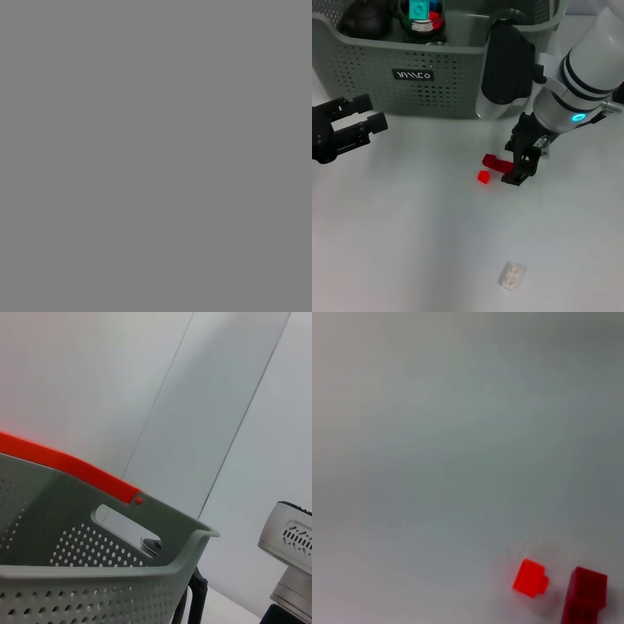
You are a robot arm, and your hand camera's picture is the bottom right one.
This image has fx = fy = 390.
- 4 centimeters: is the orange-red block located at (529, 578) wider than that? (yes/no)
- no
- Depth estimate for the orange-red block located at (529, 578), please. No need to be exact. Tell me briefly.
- 20 centimeters from the camera.
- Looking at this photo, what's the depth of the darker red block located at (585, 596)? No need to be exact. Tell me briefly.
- I'd say 20 centimeters.
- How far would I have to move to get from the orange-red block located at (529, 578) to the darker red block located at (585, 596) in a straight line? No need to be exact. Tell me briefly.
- About 3 centimeters apart.
